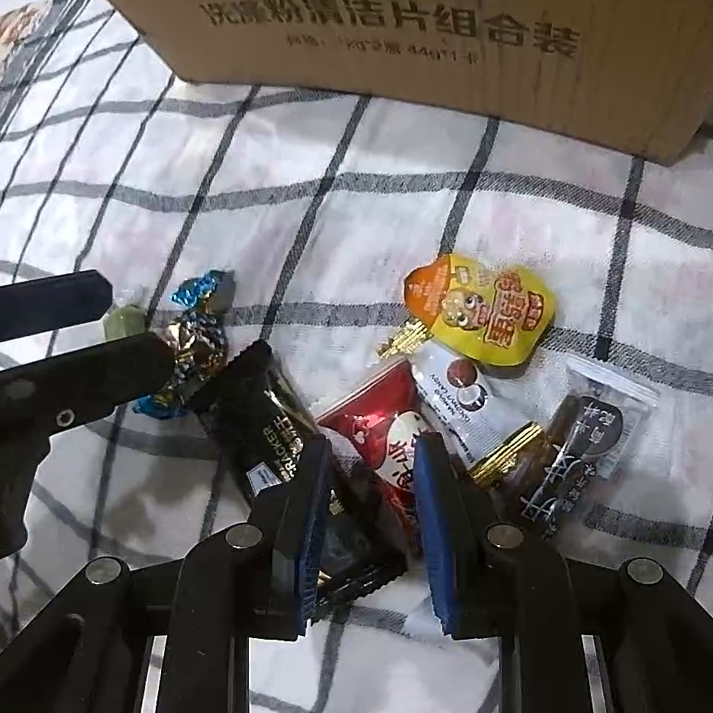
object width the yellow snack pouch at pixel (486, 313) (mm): 28
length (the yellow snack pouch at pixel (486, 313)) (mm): 47
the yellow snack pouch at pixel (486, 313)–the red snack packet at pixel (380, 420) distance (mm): 45
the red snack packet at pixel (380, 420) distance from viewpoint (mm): 139
